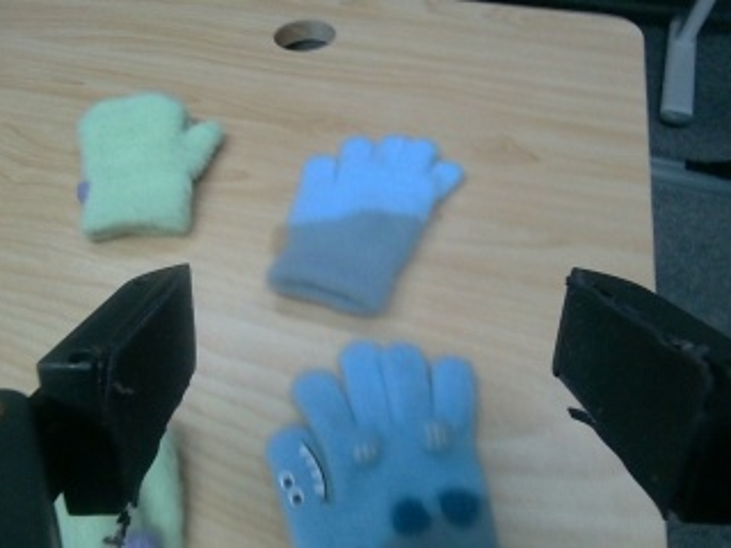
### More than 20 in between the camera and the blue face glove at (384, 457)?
No.

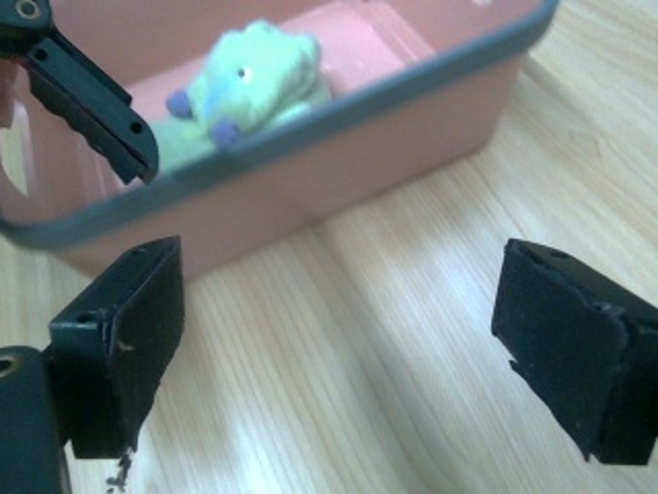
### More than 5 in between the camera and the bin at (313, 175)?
Yes.

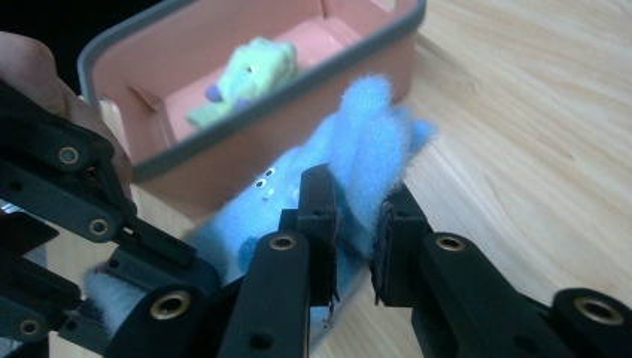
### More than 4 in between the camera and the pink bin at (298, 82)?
Yes.

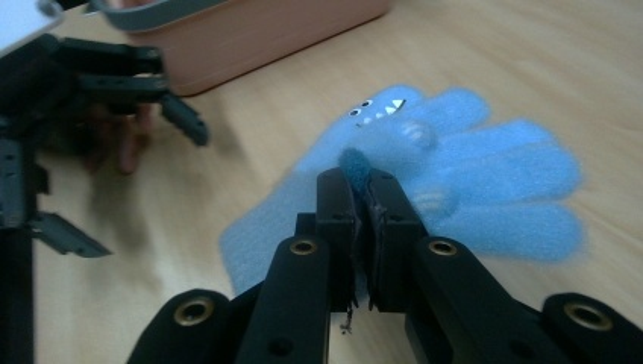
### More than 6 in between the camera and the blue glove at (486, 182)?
Yes.

